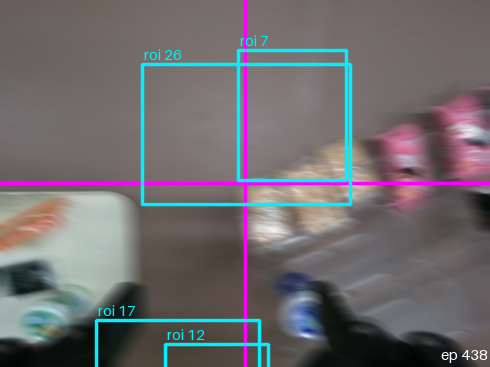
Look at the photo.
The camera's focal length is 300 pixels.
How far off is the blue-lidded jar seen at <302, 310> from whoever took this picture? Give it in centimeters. Approx. 35.8 cm.
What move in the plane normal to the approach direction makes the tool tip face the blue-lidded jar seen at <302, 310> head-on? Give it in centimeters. Right 7.5 cm / down 12.6 cm.
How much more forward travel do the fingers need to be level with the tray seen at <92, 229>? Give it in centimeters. Approx. 34.9 cm.
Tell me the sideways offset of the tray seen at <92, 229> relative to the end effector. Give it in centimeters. Left 26.4 cm.
